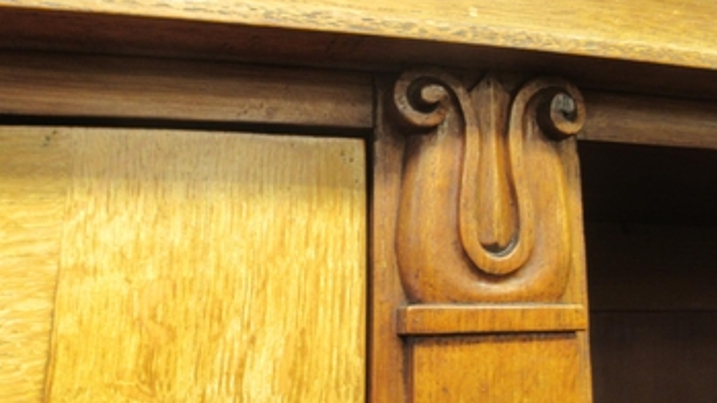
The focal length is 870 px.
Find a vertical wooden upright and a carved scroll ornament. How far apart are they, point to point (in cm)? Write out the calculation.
Vertical wooden upright: at (479, 286), depth ≈ 27.2 cm
Carved scroll ornament: at (485, 188), depth ≈ 28.1 cm
Offset in the image plane ≈ 3.0 cm
Depth offset = 28.1 - 27.2 = 0.9 cm
Total distance = √(offset in the image plane² + depth offset²) = √(3.0² + 0.9²) = 3.1 cm
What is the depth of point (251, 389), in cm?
25.8
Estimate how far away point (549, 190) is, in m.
0.29
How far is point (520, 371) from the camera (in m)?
0.27
